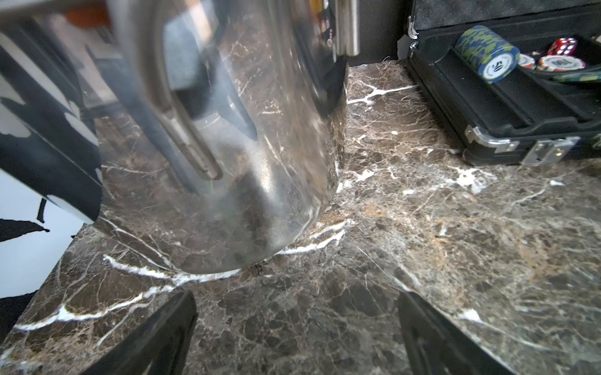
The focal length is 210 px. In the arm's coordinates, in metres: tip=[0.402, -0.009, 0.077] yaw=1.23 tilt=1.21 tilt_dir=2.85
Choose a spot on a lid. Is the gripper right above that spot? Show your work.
Lid: pixel (430, 13)
Going straight down, the gripper lands at: (308, 327)
Gap right in the picture ≈ 0.189 m
Gap up in the picture ≈ 0.323 m
Picture right, in the arm's axes = (cos(yaw), sin(yaw)) = (cos(1.23), sin(1.23)) = (0.334, 0.942)
Picture up, in the arm's axes = (-sin(yaw), cos(yaw)) = (-0.942, 0.334)
Move = gap right * picture right + gap up * picture up = 0.189 * (0.334, 0.942) + 0.323 * (-0.942, 0.334) = (-0.241, 0.286) m
Goal = tip + move = (0.402, -0.009) + (-0.241, 0.286) = (0.161, 0.277) m
Distance to move = sqrt((-0.241)^2 + 0.286^2) = 0.374 m
Lined up (within 0.02 m)? 0.374 >= 0.02, so no
